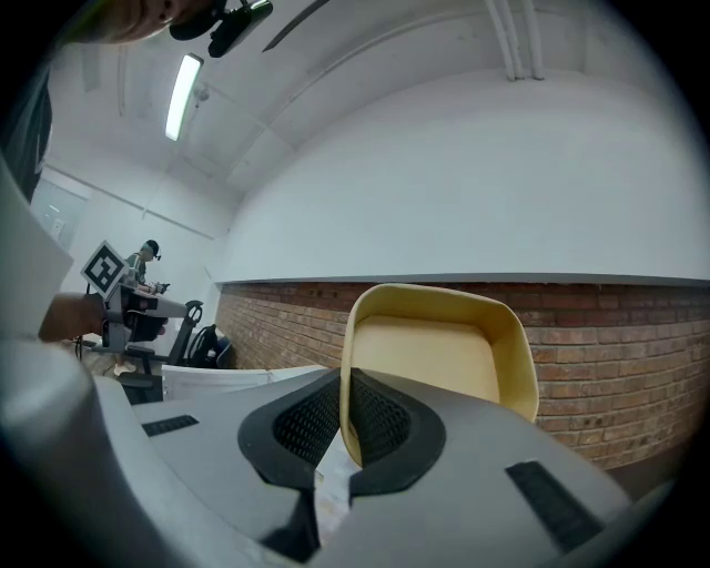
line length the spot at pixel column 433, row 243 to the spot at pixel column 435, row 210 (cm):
13.9
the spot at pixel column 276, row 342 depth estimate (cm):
110.1
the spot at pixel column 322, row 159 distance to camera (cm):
119.6
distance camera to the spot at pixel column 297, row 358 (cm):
93.9
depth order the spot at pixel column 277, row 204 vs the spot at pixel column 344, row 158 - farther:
spot at pixel column 277, row 204
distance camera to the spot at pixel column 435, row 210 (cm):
54.7
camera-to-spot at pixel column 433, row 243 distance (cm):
52.5
